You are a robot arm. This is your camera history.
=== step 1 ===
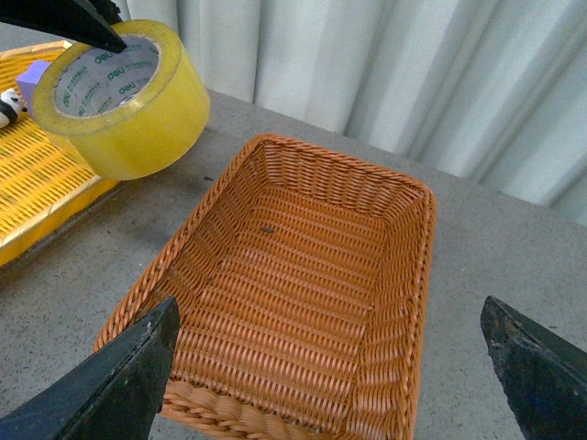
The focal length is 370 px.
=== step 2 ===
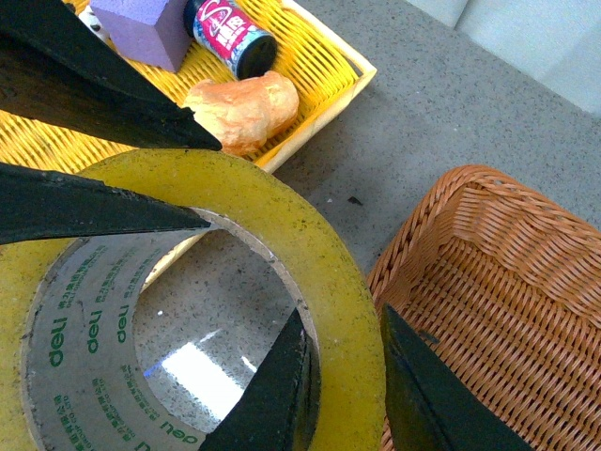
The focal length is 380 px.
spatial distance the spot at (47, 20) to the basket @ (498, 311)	31.5 centimetres.
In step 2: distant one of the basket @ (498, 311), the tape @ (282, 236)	The basket.
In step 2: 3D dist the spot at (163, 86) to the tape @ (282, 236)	32.5 centimetres.
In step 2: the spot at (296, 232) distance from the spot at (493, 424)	5.2 centimetres.
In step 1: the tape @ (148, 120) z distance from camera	22.8 centimetres.
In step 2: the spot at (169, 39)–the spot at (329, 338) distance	33.2 centimetres.
